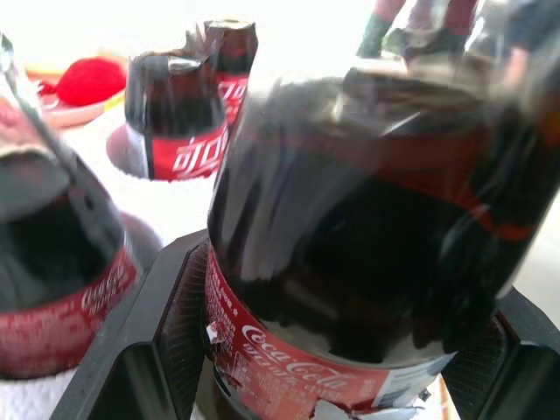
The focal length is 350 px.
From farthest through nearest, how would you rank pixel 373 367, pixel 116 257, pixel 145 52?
pixel 145 52
pixel 116 257
pixel 373 367

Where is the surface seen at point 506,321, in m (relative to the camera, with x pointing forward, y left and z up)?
(0.062, -0.041, -0.020)

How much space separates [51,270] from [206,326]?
2.35 inches

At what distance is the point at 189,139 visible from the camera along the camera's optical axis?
0.18 m

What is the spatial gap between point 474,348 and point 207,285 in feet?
0.18

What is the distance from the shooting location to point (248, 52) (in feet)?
0.75

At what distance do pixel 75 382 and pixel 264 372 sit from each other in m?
0.03

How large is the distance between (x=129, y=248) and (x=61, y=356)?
0.04 m

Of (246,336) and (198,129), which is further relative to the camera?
(198,129)

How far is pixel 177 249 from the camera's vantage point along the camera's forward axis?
3.07 inches

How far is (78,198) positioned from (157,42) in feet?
0.32

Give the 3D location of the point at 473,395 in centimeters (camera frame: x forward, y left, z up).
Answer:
(6.7, -3.8, -3.7)

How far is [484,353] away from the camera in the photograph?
0.07 meters

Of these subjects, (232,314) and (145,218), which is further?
(145,218)

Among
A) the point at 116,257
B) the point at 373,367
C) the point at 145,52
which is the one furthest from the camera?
the point at 145,52

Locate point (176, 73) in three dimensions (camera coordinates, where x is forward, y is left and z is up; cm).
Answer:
(16.2, 4.9, 6.5)

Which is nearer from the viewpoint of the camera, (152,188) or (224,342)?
(224,342)

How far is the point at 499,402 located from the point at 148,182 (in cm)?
16.5

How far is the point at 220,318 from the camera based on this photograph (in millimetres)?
64

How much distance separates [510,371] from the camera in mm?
61

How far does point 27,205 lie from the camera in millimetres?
93

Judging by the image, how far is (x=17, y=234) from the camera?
9.3 centimetres

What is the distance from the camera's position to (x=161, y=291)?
0.214 feet
